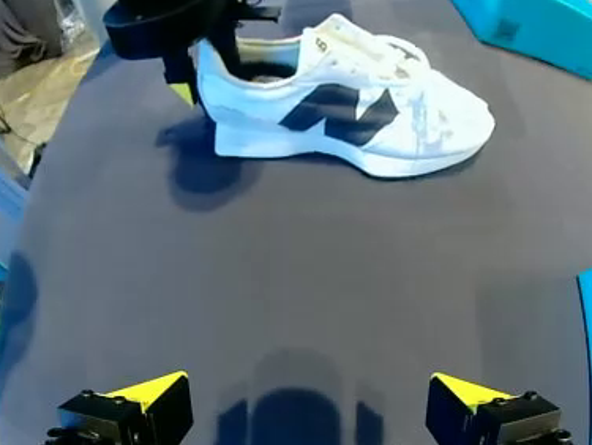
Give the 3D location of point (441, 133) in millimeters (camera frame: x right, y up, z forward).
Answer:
(131, 84, 276)

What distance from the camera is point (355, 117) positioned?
10.66 inches

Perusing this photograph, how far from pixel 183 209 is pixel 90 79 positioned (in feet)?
1.046

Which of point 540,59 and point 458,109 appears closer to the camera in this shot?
point 458,109

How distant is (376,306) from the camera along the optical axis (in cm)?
25.9

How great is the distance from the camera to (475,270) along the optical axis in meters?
0.270

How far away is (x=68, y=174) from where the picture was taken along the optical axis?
329 millimetres

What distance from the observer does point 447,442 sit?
85 millimetres

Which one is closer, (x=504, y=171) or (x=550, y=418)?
(x=550, y=418)

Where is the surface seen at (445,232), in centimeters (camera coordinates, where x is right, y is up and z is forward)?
(13.9, -0.7, 28.8)

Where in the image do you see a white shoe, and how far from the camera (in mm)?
[344,108], 265 mm

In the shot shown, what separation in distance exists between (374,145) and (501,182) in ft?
0.516

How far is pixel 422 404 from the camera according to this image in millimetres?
222

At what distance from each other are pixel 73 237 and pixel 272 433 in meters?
0.273

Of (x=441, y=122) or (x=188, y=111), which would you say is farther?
(x=188, y=111)

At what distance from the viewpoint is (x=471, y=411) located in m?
0.075

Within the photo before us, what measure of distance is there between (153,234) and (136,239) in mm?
19

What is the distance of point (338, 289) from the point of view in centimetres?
26.6
